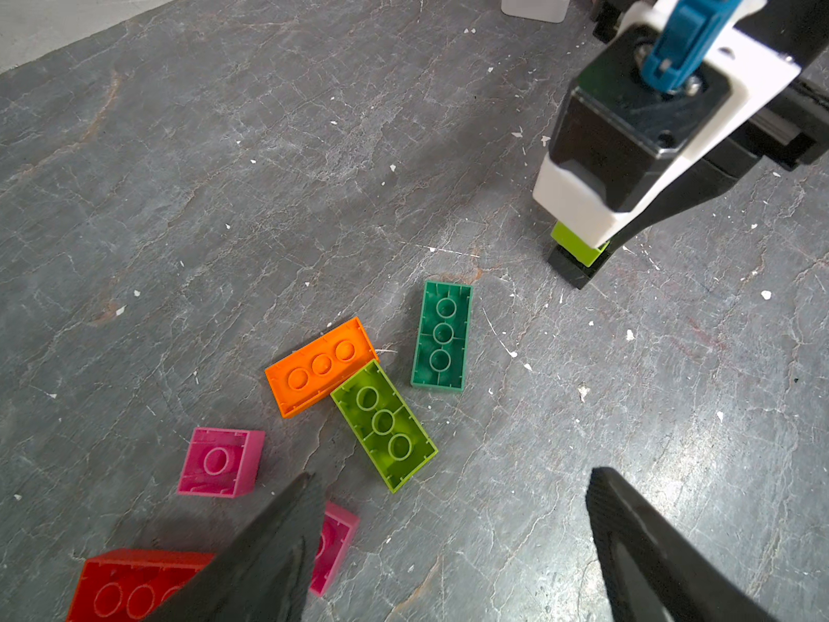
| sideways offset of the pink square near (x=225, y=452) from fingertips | Left by 0.129 m |
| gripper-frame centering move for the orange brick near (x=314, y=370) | Left by 0.089 m and down by 0.048 m |
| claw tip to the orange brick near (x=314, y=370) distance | 0.153 m |
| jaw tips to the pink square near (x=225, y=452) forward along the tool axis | 0.074 m |
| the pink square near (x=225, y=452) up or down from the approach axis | Down |
